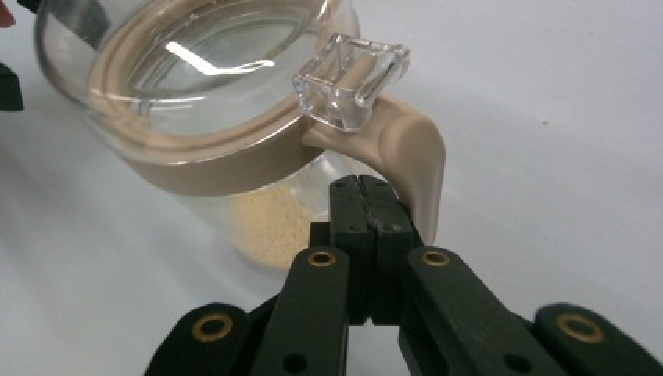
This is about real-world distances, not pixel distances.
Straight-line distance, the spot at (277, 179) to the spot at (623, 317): 133 millimetres.
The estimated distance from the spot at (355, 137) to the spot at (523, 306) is 101 millimetres.
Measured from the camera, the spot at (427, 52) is 206 millimetres away.
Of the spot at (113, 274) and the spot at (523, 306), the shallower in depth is the spot at (523, 306).
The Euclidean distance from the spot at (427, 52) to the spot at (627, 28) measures 105 millimetres.
